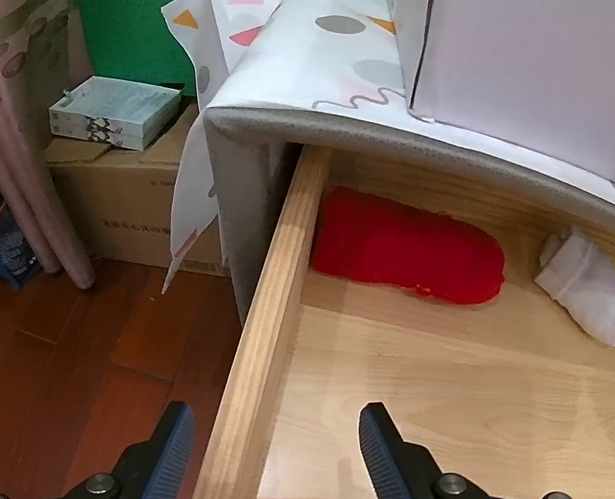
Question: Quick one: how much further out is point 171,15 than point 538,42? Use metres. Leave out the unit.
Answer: 0.279

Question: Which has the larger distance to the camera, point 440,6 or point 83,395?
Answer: point 83,395

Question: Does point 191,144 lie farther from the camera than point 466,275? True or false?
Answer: False

